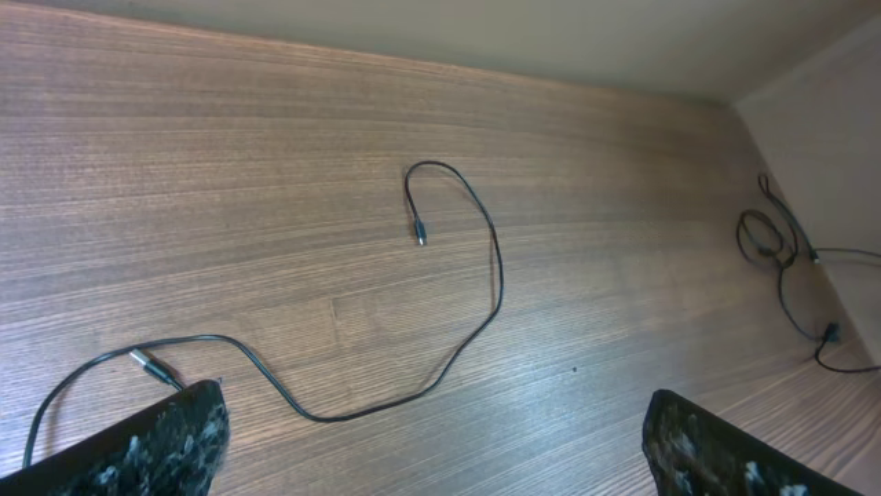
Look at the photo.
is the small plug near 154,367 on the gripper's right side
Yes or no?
No.

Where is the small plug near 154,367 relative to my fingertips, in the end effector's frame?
Left: 19.5 cm; down: 13.3 cm; forward: 16.4 cm.

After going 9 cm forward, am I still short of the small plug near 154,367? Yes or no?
Yes.

